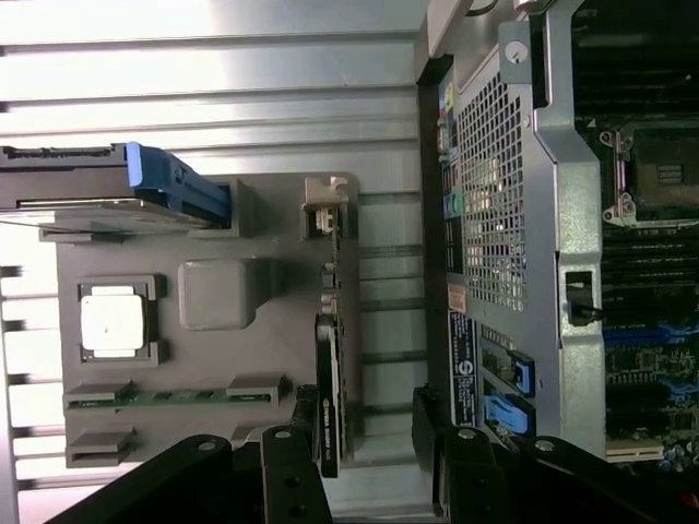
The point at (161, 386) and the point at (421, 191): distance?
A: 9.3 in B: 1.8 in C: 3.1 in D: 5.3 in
A
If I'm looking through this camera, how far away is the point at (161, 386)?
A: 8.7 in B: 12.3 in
B
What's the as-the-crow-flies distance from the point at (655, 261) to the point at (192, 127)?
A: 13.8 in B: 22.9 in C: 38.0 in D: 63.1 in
A
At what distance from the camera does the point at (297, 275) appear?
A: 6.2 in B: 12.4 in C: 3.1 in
B
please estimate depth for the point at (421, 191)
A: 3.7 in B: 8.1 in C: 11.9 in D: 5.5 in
C
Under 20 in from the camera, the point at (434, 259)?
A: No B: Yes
B
